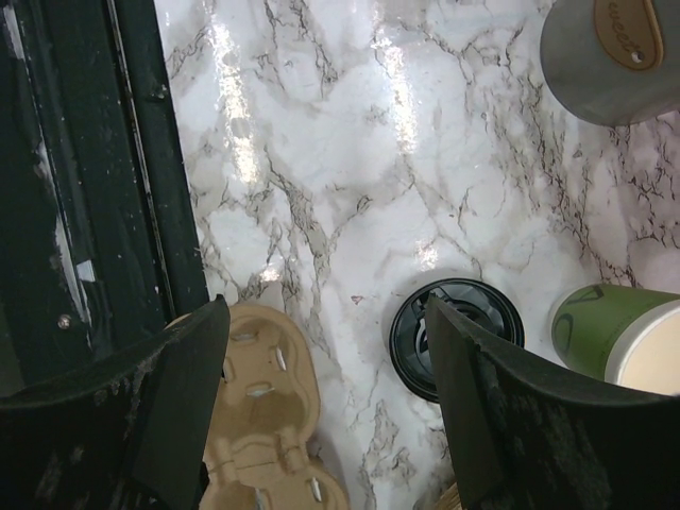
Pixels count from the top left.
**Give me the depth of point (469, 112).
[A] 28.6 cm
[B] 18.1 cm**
A

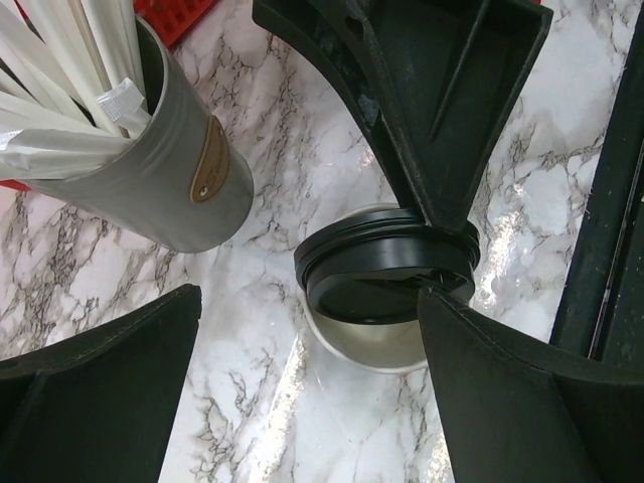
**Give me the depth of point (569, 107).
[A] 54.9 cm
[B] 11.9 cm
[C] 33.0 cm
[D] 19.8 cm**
C

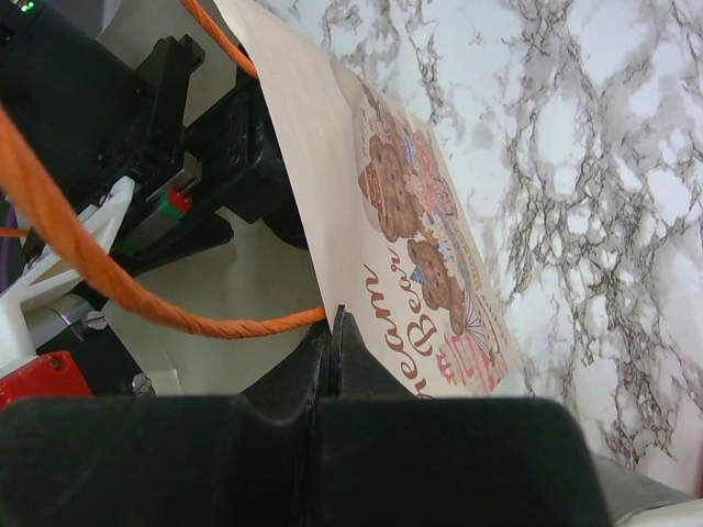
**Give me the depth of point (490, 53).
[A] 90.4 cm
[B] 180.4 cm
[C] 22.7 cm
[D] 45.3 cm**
D

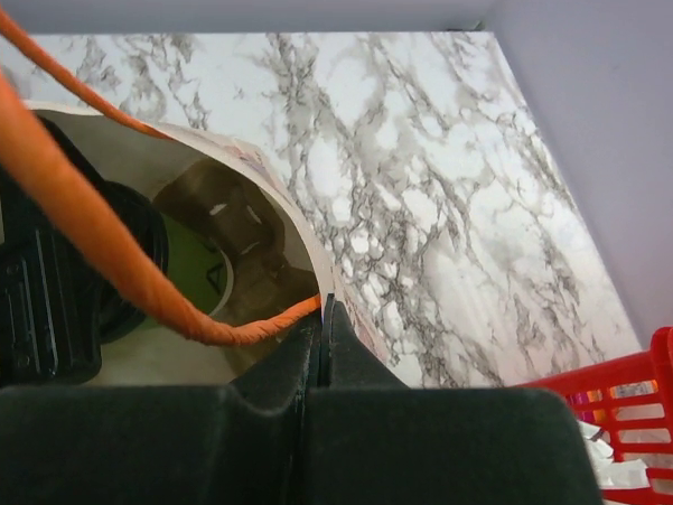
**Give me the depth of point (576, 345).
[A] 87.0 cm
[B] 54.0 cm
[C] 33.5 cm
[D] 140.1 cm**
B

